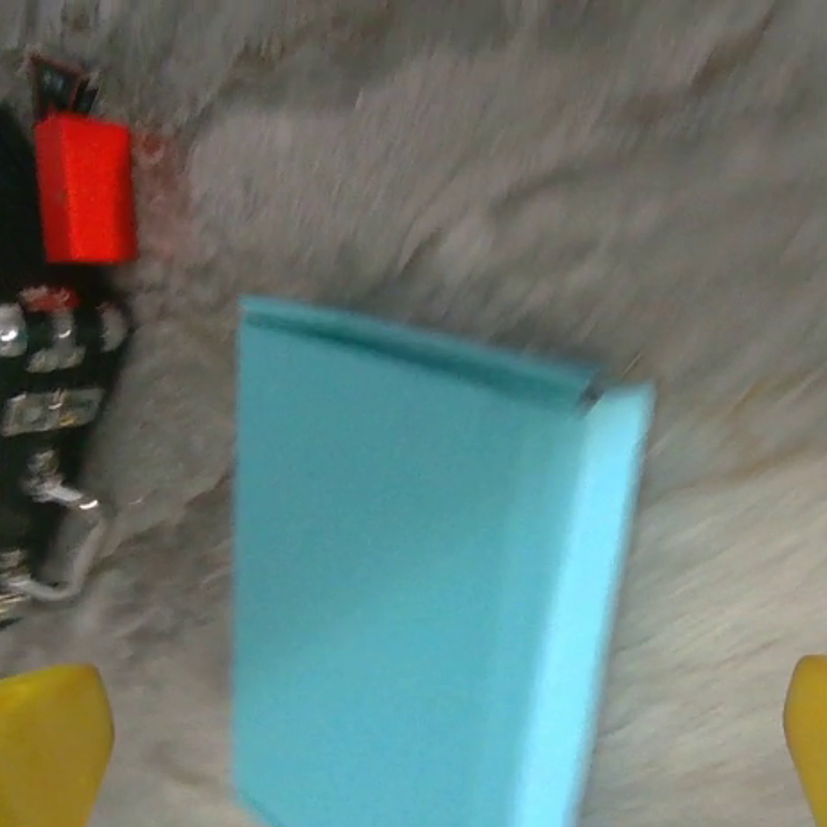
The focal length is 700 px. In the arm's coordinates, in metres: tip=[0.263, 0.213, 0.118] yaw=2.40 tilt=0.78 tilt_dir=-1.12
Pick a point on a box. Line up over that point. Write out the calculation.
Box: pixel (406, 594)
Going straight down, the gripper lands at: (738, 518)
Error right in the image: about -0.078 m
Error up in the image: about -0.029 m
Image right, in the arm's axes = (cos(yaw), sin(yaw)) = (cos(2.40), sin(2.40)) = (-0.737, 0.675)
Image up, in the arm's axes = (-sin(yaw), cos(yaw)) = (-0.675, -0.737)
Move = error right * image right + error up * image up = -0.078 * (-0.737, 0.675) + (-0.029) * (-0.675, -0.737) = (0.077, -0.031) m
Target = tip + move = (0.263, 0.213) + (0.077, -0.031) = (0.340, 0.182) m
Length of the move = sqrt(0.077^2 + (-0.031)^2) = 0.083 m
Lined up already (within 0.02 m)? 0.083 >= 0.02, so no
